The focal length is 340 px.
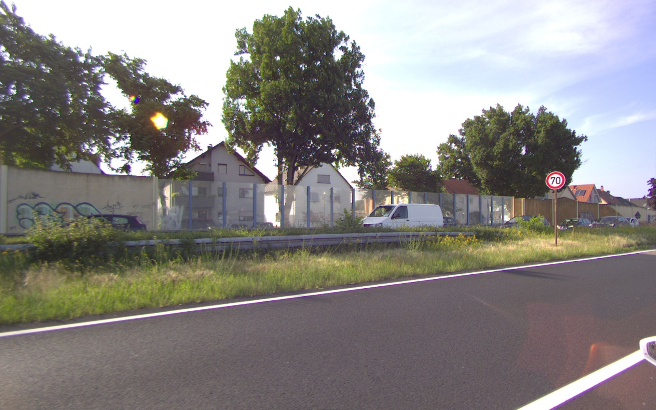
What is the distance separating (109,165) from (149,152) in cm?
345

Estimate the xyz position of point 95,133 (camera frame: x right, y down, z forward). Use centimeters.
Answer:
(-1351, -409, 1931)

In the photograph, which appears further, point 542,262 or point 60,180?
point 60,180

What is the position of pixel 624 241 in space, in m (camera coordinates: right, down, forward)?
(12.20, 1.35, 13.96)

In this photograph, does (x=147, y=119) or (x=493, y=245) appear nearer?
(x=493, y=245)

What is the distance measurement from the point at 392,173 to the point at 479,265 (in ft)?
85.0

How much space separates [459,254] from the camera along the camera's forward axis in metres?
9.27

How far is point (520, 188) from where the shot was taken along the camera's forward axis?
132 feet

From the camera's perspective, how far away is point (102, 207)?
17.1 metres

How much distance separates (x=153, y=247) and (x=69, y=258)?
144cm

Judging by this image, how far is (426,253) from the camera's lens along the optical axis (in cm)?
939

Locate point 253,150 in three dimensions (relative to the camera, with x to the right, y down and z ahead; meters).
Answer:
(-6.16, -4.35, 26.80)

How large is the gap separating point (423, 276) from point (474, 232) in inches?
272

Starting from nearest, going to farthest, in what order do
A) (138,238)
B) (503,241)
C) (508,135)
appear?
(138,238) < (503,241) < (508,135)

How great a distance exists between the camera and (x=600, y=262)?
967cm

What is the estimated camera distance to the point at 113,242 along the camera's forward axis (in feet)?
22.9

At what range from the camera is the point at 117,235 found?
7.06 m

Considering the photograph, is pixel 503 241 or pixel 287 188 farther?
pixel 287 188

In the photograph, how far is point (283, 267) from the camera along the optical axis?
6738 millimetres

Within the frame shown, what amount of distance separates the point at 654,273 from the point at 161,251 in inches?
454

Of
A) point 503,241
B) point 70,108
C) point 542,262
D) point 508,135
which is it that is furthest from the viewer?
point 508,135

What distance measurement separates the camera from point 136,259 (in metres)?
7.05

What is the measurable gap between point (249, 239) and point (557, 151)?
42523 mm
